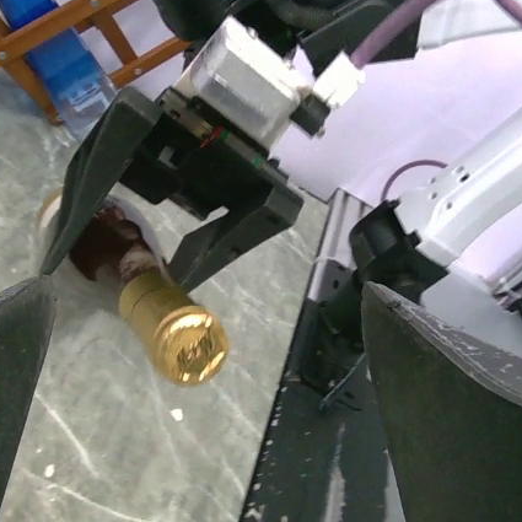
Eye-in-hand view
how wide the gold cap seen at (181, 332) is (centimeters)?
Answer: 2.7 centimeters
Tell me the distance between the rack seen at (71, 15) and the gold cap seen at (181, 332). [centimeters]
Answer: 43.5 centimeters
Next: the gold cap seen at (181, 332) or the rack, which is closer to the camera?
Answer: the gold cap
